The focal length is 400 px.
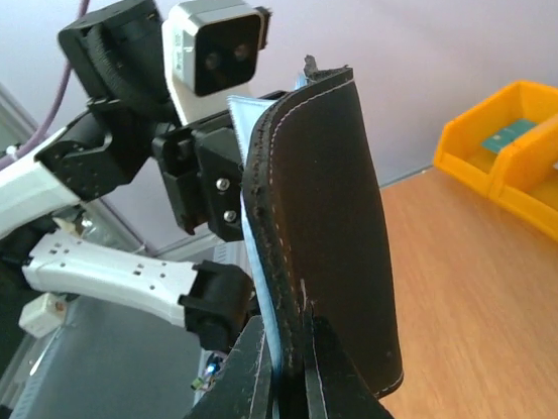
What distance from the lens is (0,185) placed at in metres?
0.37

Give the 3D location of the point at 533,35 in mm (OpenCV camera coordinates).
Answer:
(399, -272, 600)

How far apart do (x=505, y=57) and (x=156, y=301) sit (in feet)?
2.08

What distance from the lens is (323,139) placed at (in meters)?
0.12

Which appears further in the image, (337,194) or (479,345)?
(479,345)

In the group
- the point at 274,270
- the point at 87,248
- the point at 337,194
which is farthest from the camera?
the point at 87,248

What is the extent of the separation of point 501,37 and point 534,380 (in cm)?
49.8

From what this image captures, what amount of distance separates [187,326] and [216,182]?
0.30m

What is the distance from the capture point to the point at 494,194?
0.51 m

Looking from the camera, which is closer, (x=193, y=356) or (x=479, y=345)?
(x=479, y=345)

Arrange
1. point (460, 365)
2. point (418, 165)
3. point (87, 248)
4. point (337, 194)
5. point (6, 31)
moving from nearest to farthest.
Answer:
1. point (337, 194)
2. point (460, 365)
3. point (87, 248)
4. point (6, 31)
5. point (418, 165)

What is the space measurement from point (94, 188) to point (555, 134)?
53.7 centimetres

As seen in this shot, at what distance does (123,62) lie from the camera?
0.839 ft

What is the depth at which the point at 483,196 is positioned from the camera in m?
0.53

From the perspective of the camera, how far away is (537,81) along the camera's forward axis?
25.43 inches

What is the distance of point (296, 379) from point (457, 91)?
68.9 cm

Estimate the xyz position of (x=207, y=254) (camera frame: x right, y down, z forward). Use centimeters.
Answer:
(-13.7, 8.6, 76.6)

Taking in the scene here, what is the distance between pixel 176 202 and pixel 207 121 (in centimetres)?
5.1

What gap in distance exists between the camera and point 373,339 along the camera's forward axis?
0.424 feet

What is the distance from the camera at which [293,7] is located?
0.57m

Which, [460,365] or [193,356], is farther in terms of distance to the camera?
[193,356]

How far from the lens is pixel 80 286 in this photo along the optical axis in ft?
1.53

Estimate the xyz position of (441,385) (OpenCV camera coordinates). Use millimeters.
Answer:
(169, 182, 412)
